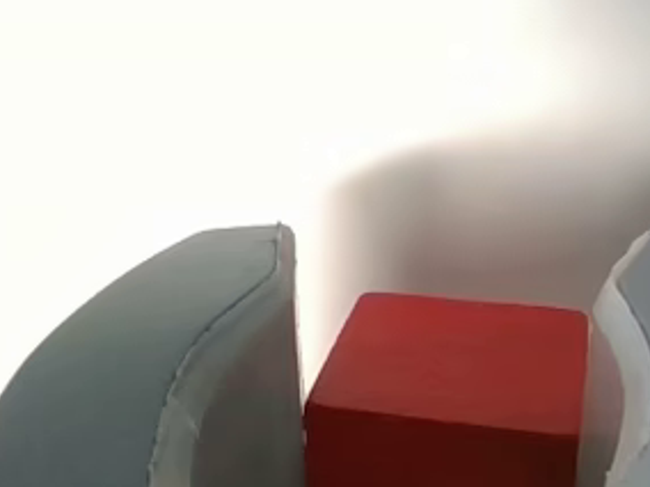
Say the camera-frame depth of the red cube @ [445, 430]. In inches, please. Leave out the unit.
4.8
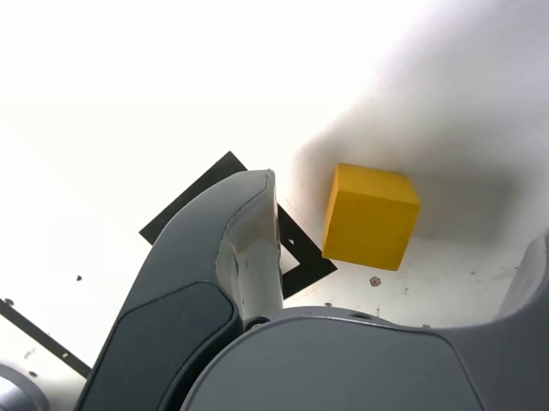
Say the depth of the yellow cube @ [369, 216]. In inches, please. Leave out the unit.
6.6
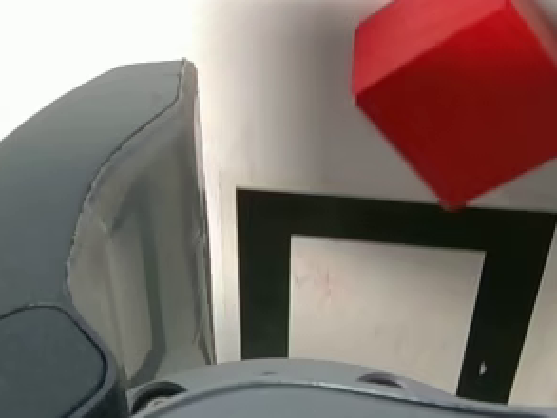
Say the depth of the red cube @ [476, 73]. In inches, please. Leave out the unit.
6.5
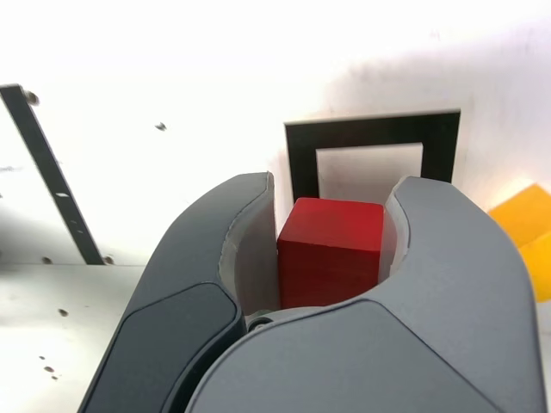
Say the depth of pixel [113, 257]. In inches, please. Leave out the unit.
11.1
